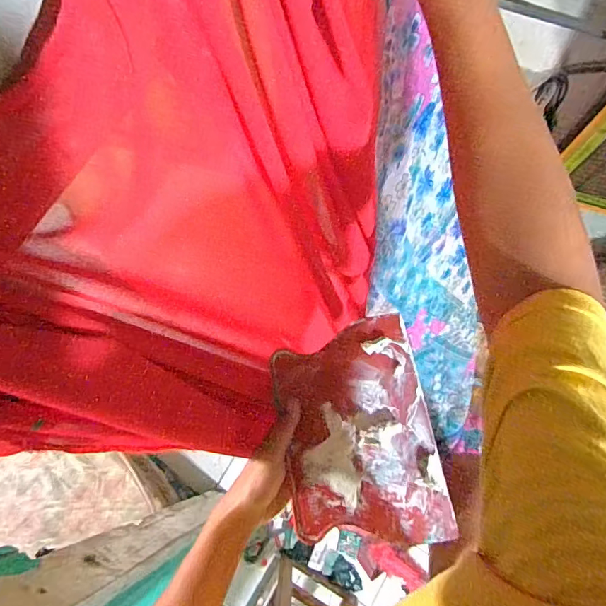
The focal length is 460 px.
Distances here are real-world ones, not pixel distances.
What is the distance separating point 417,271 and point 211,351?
0.940 ft

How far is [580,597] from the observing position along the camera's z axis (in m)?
0.203

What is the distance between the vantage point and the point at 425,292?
605 millimetres

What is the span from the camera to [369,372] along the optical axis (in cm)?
46.1

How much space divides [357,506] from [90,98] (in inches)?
15.04

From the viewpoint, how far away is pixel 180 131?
0.910ft

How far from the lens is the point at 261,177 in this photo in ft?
1.176

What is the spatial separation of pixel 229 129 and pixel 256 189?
6.5 centimetres

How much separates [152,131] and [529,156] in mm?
227

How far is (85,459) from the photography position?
59.01 inches

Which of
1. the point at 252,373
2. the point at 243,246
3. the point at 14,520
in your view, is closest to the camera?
the point at 243,246

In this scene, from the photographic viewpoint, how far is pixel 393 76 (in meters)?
0.411

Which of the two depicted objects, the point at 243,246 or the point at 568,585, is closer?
the point at 568,585

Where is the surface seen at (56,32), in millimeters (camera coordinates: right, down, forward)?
(-101, -110, 185)

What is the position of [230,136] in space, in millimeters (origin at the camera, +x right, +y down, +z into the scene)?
(-49, -114, 310)

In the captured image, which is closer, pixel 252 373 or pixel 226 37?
pixel 226 37

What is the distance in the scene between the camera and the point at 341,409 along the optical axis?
1.475 feet

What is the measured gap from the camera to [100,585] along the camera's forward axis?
2.410 feet

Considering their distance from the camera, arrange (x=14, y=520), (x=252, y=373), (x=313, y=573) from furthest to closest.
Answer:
(x=313, y=573), (x=14, y=520), (x=252, y=373)

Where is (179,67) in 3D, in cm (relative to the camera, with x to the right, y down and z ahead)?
(-6.8, -13.0, 25.1)

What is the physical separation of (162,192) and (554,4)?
1.460ft

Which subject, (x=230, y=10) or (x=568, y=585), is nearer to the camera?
(x=568, y=585)

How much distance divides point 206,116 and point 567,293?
0.242 m
